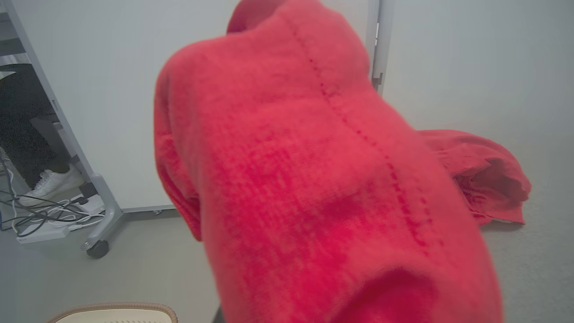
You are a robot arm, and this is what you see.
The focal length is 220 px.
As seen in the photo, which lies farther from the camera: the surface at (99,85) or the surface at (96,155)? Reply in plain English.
Of the surface at (99,85) and the surface at (96,155), the camera is farther from the surface at (96,155).
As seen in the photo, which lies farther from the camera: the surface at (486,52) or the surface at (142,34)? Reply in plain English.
Of the surface at (486,52) and the surface at (142,34), the camera is farther from the surface at (486,52).
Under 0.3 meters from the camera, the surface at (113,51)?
no
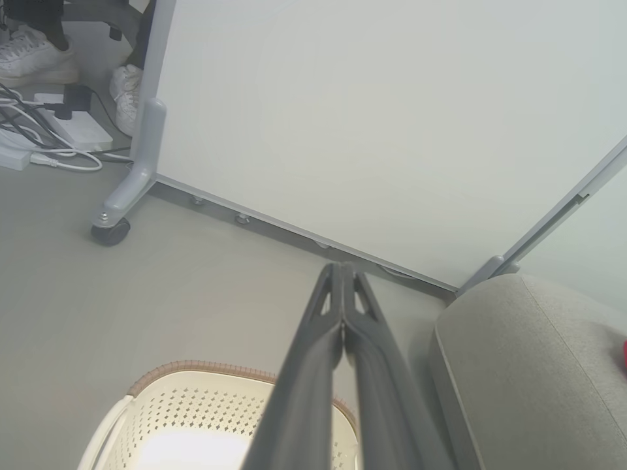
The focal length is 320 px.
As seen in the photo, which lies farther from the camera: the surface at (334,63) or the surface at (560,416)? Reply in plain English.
Of the surface at (334,63) and the surface at (560,416), the camera is farther from the surface at (334,63).
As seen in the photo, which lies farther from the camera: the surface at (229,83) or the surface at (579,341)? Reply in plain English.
Of the surface at (229,83) and the surface at (579,341), the camera is farther from the surface at (229,83).
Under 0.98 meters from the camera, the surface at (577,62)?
yes
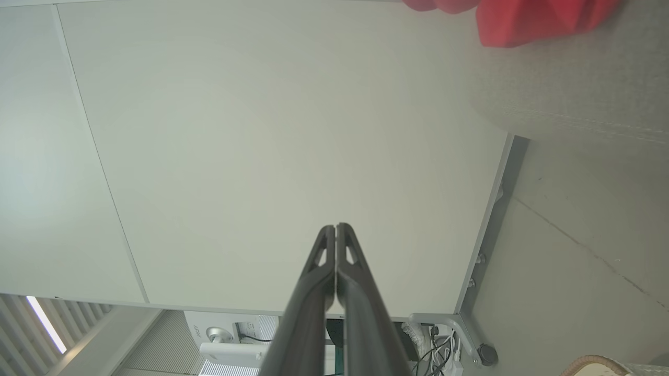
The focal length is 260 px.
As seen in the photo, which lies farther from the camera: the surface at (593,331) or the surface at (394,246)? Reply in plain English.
Of the surface at (593,331) and the surface at (394,246), the camera is farther from the surface at (394,246).
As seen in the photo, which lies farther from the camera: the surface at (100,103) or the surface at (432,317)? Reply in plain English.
Of the surface at (100,103) and the surface at (432,317), the camera is farther from the surface at (432,317).
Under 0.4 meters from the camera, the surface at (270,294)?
no
